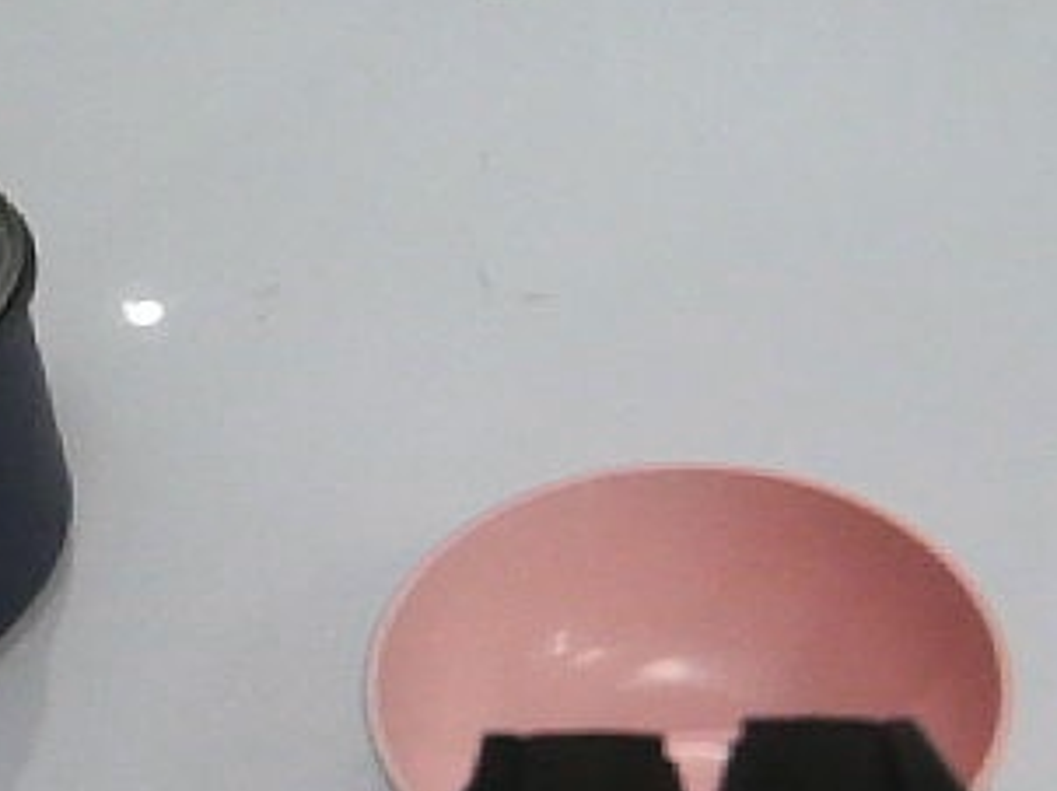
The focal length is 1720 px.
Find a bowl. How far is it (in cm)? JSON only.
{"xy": [677, 603], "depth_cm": 40.7}
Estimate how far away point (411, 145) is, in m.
0.688
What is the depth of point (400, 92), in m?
0.729
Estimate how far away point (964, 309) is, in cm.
58.1
